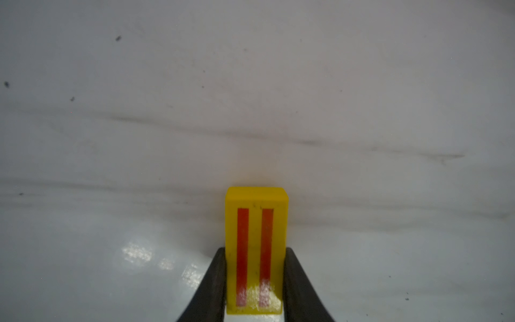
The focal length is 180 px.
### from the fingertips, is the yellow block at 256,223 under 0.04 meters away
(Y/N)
Y

